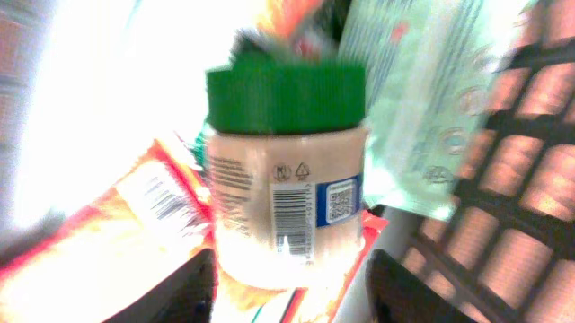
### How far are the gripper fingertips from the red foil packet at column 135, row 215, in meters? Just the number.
0.088

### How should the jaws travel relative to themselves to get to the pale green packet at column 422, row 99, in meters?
0.065 right, 0.038 up and 0.069 forward

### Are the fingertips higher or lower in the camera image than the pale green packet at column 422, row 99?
lower

